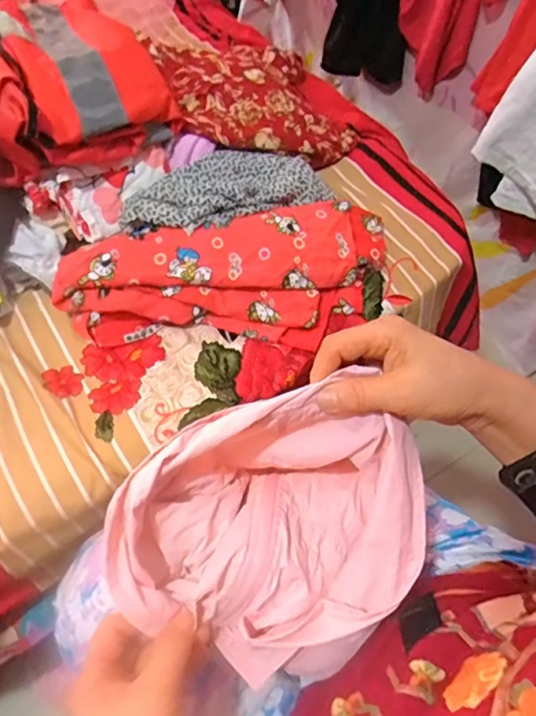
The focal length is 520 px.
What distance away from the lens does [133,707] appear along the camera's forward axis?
0.299m

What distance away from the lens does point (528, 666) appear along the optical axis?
253 mm

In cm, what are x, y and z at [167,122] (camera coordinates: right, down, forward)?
(-11.4, -26.5, 58.4)

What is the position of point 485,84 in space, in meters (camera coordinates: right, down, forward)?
(0.347, -0.436, 0.827)

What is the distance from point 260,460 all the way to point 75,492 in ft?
0.639

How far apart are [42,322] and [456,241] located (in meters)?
0.504

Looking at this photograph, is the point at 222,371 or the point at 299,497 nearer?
the point at 299,497

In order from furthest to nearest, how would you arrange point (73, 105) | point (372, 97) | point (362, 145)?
point (372, 97) → point (362, 145) → point (73, 105)

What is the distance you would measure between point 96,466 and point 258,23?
1.287 meters

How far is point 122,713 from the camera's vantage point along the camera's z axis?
11.70 inches

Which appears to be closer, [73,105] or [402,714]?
[402,714]

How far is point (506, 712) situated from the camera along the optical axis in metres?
0.246

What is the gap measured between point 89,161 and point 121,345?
0.203 metres

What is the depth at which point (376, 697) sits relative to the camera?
13.23 inches

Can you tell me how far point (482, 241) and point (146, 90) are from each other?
0.743 m

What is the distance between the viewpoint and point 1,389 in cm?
52.3

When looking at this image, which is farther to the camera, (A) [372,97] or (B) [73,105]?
(A) [372,97]

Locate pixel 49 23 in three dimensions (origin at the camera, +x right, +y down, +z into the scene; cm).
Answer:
(-26.9, -41.2, 63.9)

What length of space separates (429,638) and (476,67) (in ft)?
2.929

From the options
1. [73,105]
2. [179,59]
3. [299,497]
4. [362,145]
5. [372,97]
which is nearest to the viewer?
[299,497]

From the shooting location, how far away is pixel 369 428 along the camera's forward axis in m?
0.362

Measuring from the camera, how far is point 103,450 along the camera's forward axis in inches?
19.71

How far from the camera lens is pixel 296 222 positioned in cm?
58.2
